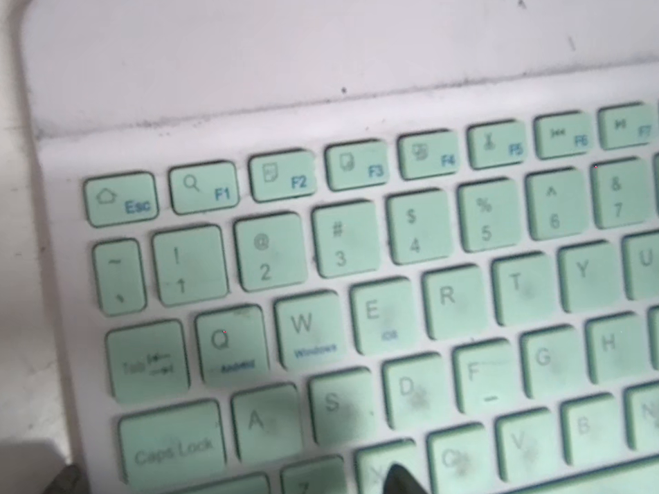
Where along the depth axis is the mint keypad at (x=502, y=284), counting from the camera?
A) 11.3 centimetres
B) 7.1 centimetres
Answer:
A
Which is further into the scene, point (x=495, y=290) or point (x=140, y=196)?
A) point (x=495, y=290)
B) point (x=140, y=196)
Answer:
A
From where the camera stands, is point (x=651, y=110) or point (x=329, y=216) closer?
A) point (x=329, y=216)
B) point (x=651, y=110)
Answer:
A
Say the depth of point (x=158, y=484).
A) 16.9 centimetres
B) 4.2 centimetres
C) 33.8 centimetres
D) 8.5 centimetres
Answer:
D
Guess how far point (x=429, y=106) is from the lens.
A) 10.7 centimetres
B) 18.8 centimetres
Answer:
A
Range to point (x=56, y=364)?
A) 36.4 centimetres
B) 17.9 centimetres
C) 8.8 centimetres
Answer:
C
Can you measure point (x=56, y=364) to the mint keypad at (x=502, y=284)?
A) 9.7 centimetres
B) 5.6 centimetres
C) 29.2 centimetres
D) 16.8 centimetres
Answer:
A
